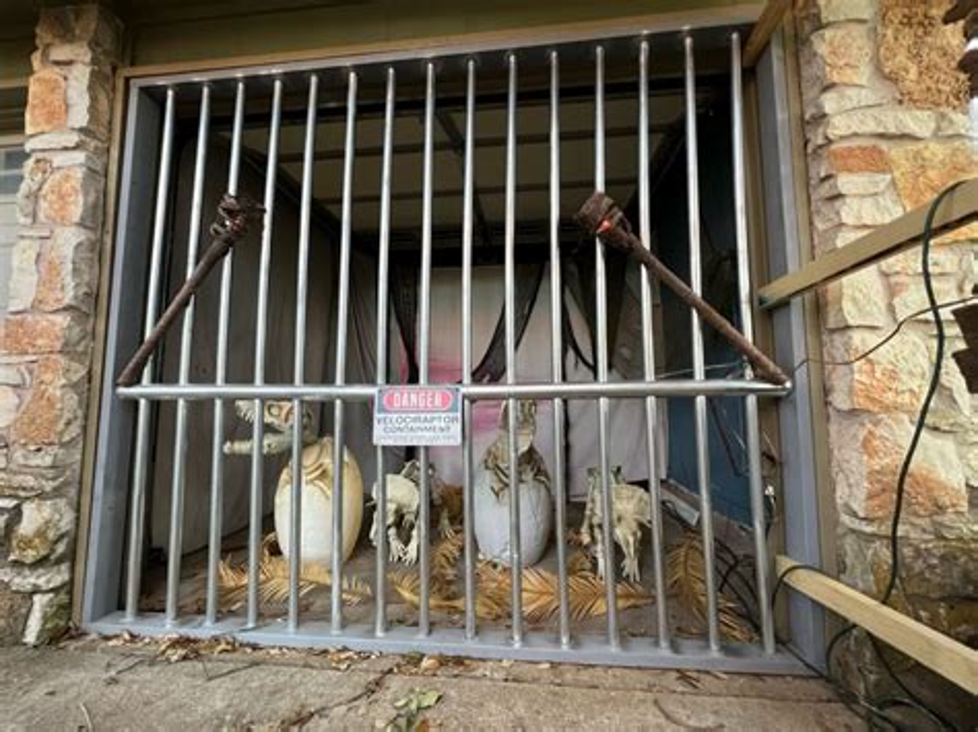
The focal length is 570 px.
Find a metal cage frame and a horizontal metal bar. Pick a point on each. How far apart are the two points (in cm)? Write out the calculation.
Metal cage frame: pixel (139, 398), depth ≈ 224.5 cm
Horizontal metal bar: pixel (475, 650), depth ≈ 199.9 cm
Offset in the image plane ≈ 159.7 cm
Depth offset = 224.5 - 199.9 = 24.6 cm
Total distance = sqrt(offset in the image plane^2 + depth offset^2) = sqrt(159.7^2 + 24.6^2) = 161.6 cm
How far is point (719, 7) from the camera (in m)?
2.166
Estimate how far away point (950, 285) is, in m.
1.770
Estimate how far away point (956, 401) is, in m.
1.737
